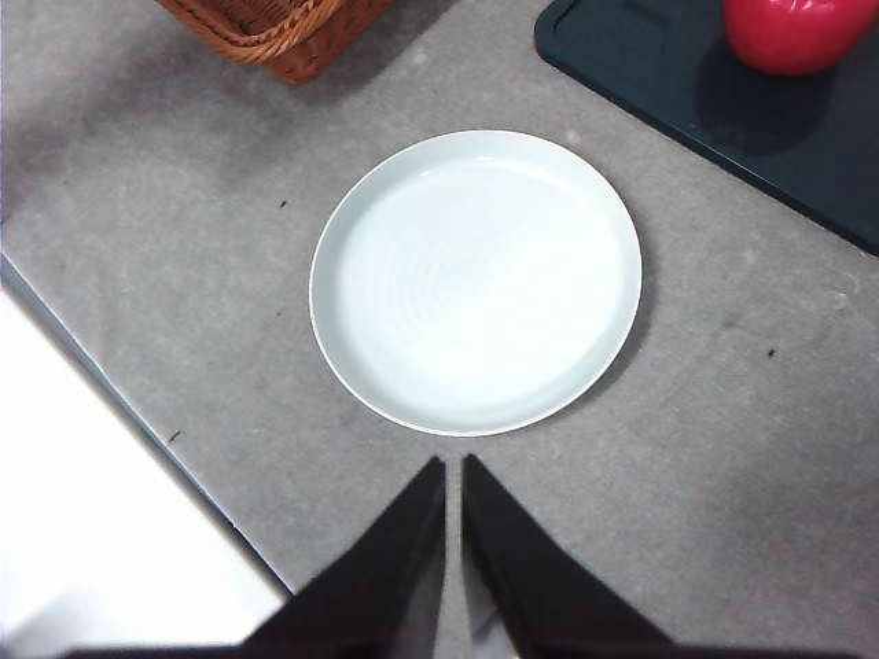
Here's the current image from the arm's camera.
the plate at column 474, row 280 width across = 0.187 m
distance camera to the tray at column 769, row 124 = 0.357 m
